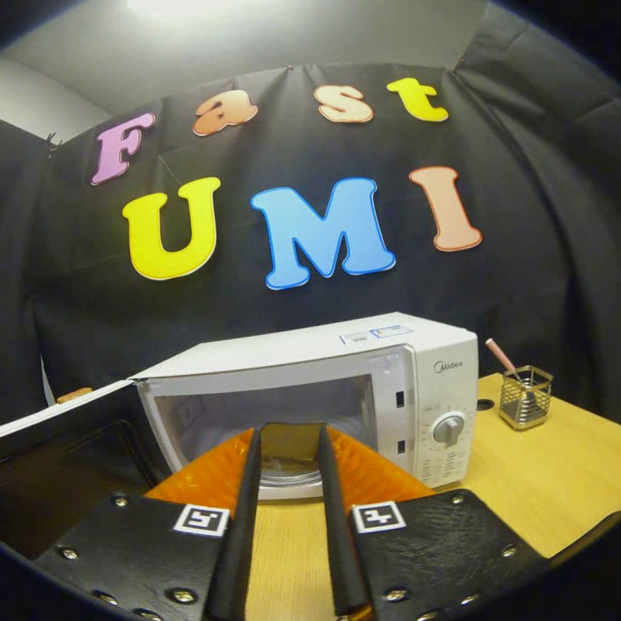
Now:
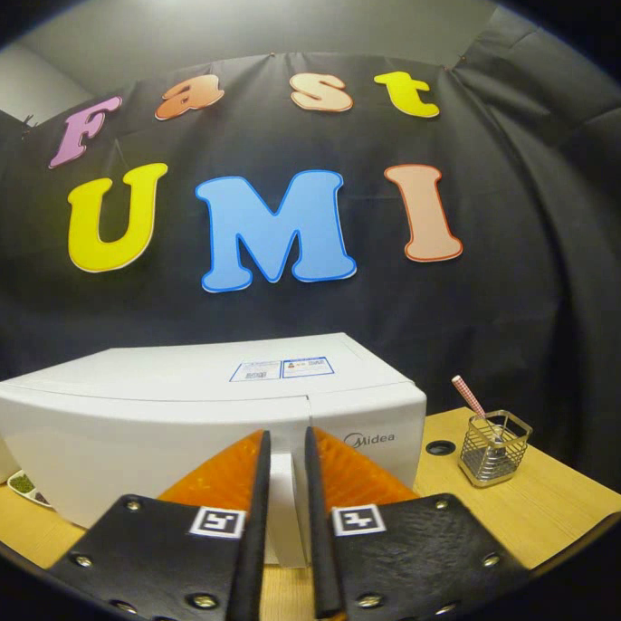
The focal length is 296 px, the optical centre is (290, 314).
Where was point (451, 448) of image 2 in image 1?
[491, 404]
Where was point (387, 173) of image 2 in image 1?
[412, 176]
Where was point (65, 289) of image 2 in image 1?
[130, 298]
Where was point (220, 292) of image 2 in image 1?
[283, 289]
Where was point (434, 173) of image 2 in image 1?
[452, 173]
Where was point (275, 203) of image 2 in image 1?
[322, 209]
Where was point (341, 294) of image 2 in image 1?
[385, 283]
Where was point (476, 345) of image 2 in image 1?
[501, 319]
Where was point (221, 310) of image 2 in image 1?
[284, 305]
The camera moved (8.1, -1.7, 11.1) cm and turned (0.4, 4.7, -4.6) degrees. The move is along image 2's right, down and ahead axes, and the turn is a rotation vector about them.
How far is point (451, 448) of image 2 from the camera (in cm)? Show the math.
Match in image 1: (491, 404)
Lens distortion: too large to triangulate
Estimated depth: about 41.9 cm
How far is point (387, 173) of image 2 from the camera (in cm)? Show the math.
Match in image 1: (412, 176)
Lens distortion: too large to triangulate
Estimated depth: about 61.8 cm
